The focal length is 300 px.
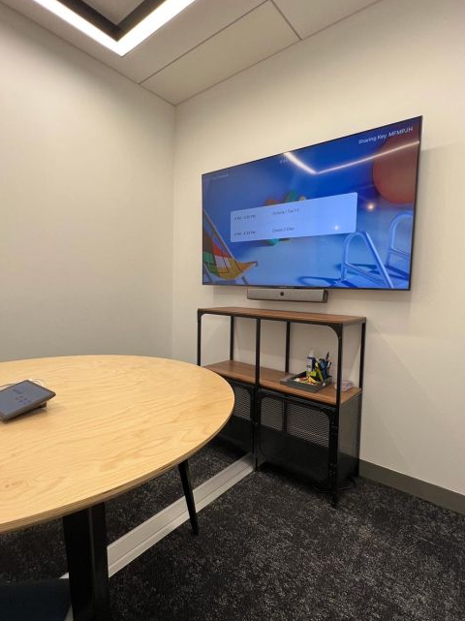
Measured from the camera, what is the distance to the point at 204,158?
9.12ft

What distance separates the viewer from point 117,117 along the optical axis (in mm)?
2583

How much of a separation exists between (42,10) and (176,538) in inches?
126

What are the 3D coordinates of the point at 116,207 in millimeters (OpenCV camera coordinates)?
(-974, -864, 2616)

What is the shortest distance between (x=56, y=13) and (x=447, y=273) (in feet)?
8.60

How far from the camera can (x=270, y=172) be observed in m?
2.18

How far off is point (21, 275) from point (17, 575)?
169 centimetres

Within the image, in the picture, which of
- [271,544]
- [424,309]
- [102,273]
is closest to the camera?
[271,544]

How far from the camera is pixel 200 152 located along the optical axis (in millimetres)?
2814

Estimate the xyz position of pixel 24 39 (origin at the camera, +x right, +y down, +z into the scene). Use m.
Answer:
(-1.36, -1.78, 2.07)

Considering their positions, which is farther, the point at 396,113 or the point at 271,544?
the point at 396,113

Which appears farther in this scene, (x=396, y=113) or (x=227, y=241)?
(x=227, y=241)

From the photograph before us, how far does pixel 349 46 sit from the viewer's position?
1935mm

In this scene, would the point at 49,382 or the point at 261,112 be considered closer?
the point at 49,382

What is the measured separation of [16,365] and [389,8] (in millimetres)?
2804

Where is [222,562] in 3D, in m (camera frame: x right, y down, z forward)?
(-0.04, 1.12, 1.34)

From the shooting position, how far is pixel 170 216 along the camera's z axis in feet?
10.0

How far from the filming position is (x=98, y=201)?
2498 mm

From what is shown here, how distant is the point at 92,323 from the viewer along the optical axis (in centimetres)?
254

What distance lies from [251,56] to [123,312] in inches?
89.8

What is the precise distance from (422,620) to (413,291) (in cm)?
148

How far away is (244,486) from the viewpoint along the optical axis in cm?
185

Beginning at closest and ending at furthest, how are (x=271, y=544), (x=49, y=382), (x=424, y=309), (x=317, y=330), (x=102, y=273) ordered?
(x=49, y=382)
(x=271, y=544)
(x=424, y=309)
(x=317, y=330)
(x=102, y=273)
